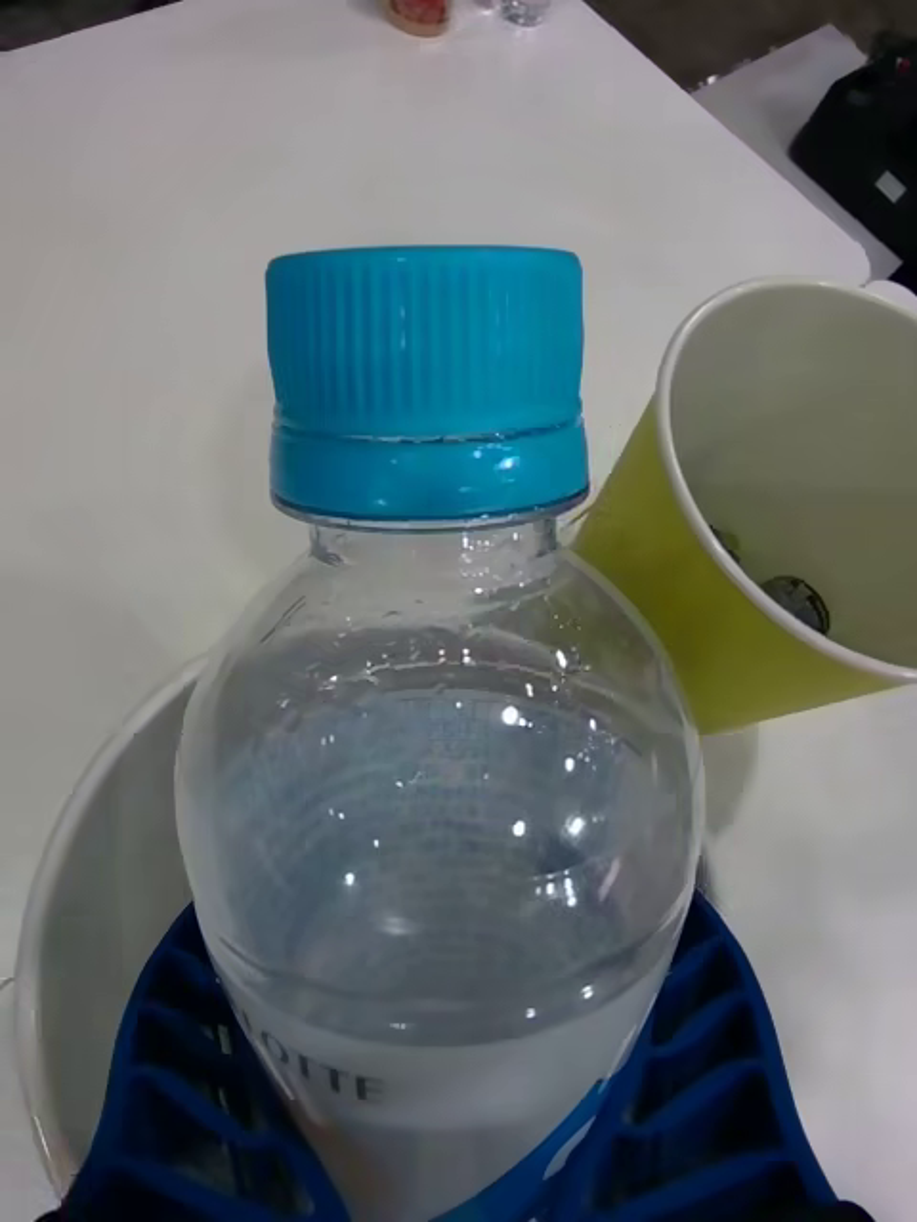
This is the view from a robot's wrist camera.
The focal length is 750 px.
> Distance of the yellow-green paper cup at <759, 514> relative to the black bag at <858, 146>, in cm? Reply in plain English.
Straight-line distance, the black bag at <858, 146> to the yellow-green paper cup at <759, 514>: 207.3 centimetres.
